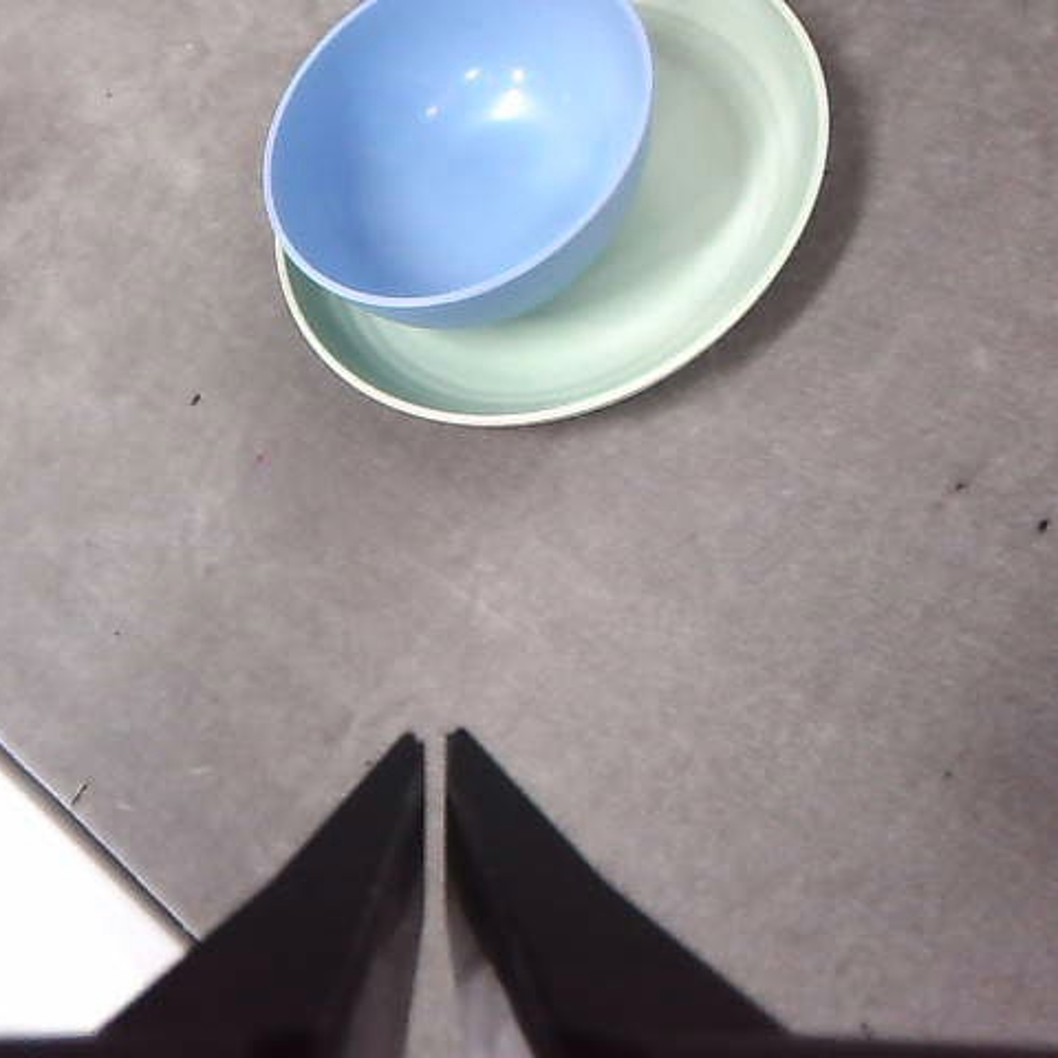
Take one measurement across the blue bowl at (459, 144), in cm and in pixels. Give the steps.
Real span ≈ 13.0 cm
Edge pixels: (265, 163), (640, 163)
Span in pixels = 640 − 265 = 375 px
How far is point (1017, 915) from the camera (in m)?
0.260
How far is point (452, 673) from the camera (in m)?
0.333
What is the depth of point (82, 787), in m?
0.367
